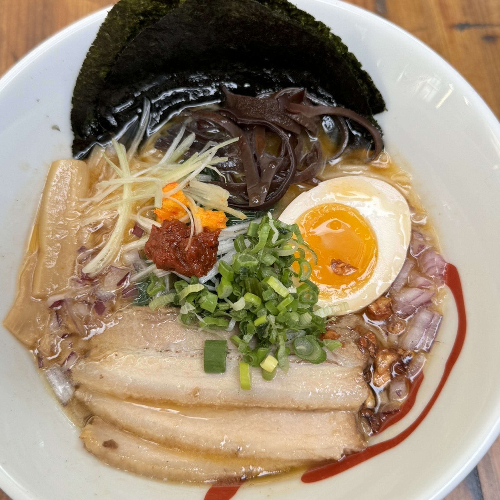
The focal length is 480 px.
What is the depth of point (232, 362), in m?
0.17
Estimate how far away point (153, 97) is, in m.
0.20
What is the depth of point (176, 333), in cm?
17.6
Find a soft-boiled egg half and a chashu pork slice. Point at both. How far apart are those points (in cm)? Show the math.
Soft-boiled egg half: at (353, 238), depth ~ 19.1 cm
Chashu pork slice: at (185, 381), depth ~ 16.8 cm
Gap across the image ~ 8.1 cm
Depth gap = 19.1 - 16.8 = 2.3 cm
Distance = sqrt(gap across the image**2 + depth gap**2) = sqrt(8.1**2 + 2.3**2) = 8.4 cm
